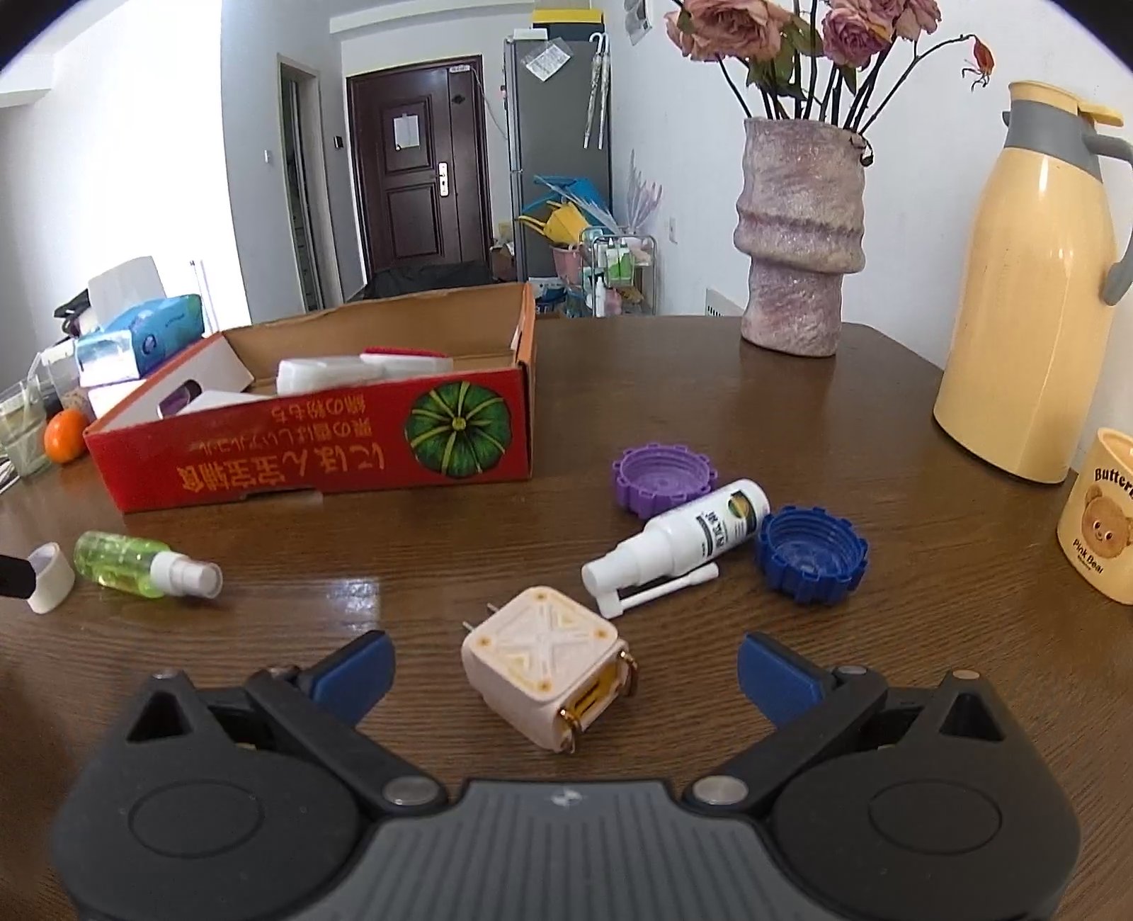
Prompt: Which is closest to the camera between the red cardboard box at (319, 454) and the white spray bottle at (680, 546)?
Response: white spray bottle

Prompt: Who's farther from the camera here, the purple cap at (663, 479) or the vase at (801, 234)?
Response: vase

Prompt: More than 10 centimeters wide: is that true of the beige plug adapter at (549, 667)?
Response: no

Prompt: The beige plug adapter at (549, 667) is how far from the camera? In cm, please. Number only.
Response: 15.9

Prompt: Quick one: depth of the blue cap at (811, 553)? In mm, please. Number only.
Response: 230

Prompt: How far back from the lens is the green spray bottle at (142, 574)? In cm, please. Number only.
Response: 20.8

